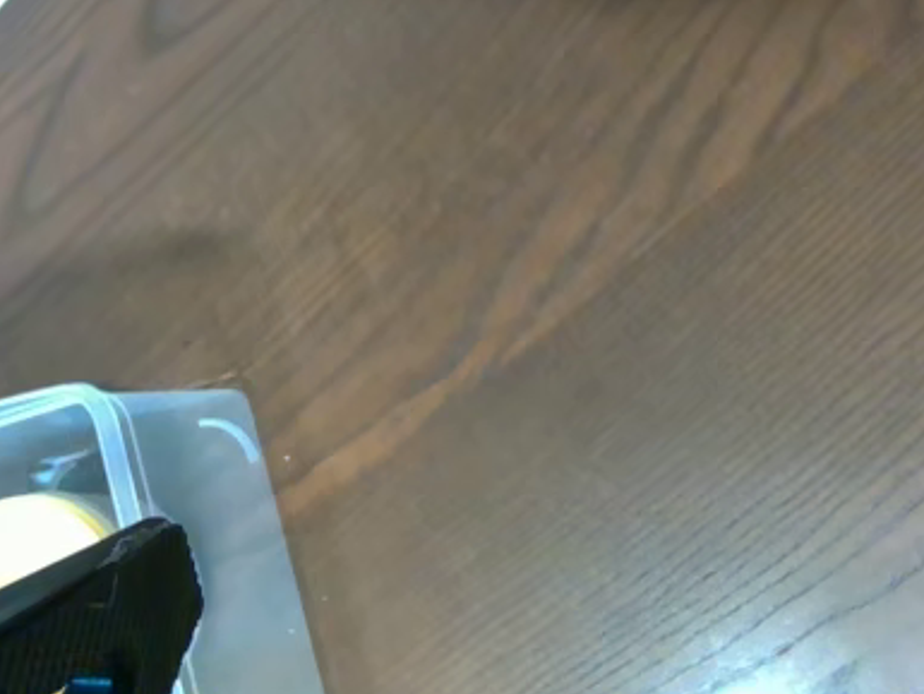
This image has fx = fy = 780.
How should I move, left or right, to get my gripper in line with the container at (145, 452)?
left

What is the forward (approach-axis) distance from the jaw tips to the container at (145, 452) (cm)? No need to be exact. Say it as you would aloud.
eighteen centimetres

